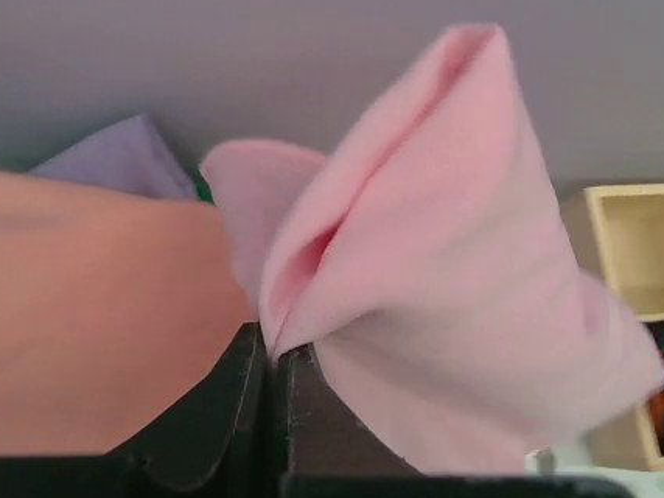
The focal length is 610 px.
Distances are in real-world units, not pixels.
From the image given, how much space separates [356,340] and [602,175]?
0.289 m

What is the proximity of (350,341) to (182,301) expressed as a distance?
156 millimetres

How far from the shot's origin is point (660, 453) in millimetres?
329

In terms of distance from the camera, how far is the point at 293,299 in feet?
0.427

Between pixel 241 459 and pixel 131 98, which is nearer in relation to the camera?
pixel 241 459

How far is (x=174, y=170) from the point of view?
0.313 meters

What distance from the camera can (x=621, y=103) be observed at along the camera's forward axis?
0.291m

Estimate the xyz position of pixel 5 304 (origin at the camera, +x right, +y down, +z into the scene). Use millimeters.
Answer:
(-143, 24, 259)

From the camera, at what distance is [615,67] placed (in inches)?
10.19

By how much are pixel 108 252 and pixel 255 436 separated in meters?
0.218

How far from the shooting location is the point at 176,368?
28.1 centimetres

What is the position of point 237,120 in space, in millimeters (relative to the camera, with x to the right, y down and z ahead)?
(-47, -64, 298)

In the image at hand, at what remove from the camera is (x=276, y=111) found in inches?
11.40

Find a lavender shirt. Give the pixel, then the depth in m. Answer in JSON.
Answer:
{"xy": [114, 154], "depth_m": 0.292}

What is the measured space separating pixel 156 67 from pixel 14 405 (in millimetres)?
157

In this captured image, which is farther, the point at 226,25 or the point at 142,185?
the point at 142,185

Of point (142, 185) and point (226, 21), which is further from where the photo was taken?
point (142, 185)

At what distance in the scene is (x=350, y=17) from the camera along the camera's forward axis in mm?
221
